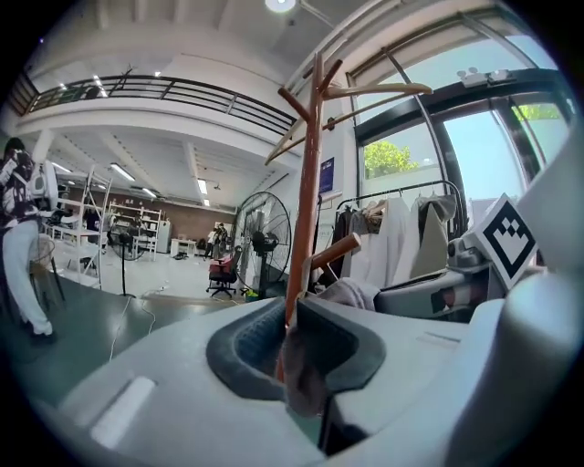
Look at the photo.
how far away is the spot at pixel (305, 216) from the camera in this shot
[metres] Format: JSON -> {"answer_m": 0.21}
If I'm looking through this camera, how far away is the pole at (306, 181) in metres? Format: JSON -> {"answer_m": 0.21}
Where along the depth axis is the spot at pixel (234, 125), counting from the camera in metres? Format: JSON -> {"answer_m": 1.69}
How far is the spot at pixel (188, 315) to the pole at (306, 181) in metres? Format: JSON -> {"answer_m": 2.11}
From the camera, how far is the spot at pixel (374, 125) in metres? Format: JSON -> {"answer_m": 1.32}
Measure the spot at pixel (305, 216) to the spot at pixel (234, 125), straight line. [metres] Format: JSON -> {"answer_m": 2.35}
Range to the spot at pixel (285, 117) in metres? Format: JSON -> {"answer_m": 2.44}
